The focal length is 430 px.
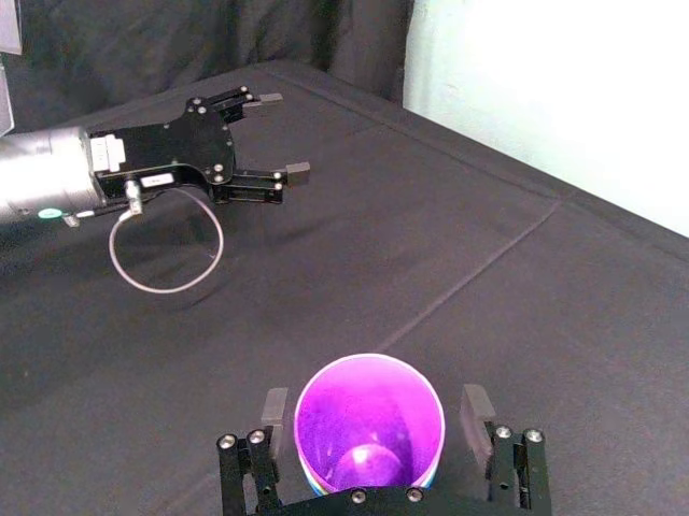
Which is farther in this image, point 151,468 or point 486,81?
point 486,81

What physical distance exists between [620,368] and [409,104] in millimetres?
804

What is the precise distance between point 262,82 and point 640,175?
620 mm

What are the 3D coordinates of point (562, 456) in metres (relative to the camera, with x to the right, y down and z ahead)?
(0.135, 0.121, 0.266)

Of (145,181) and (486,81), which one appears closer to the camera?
(145,181)

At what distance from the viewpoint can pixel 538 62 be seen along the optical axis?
695 millimetres

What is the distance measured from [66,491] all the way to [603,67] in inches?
31.12

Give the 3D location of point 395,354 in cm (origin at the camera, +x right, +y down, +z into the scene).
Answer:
(3.6, 6.8, 32.3)

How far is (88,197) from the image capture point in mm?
291

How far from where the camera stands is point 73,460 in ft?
0.903

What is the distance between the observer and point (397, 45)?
731 millimetres

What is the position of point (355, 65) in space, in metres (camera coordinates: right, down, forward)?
(0.013, -0.376, 0.793)

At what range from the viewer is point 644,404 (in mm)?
287

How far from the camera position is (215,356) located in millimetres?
328

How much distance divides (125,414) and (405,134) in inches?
17.56

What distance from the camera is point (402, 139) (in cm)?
55.0

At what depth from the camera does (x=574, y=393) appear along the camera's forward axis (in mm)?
295

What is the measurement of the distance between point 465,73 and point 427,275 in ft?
1.967

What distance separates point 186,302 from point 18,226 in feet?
0.791

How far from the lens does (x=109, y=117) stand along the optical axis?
24.78 inches

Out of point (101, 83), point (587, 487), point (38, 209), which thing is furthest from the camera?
point (101, 83)

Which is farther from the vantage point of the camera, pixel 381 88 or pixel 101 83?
pixel 381 88

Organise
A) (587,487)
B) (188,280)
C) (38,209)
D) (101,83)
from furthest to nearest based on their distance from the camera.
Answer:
(101,83) → (188,280) → (38,209) → (587,487)
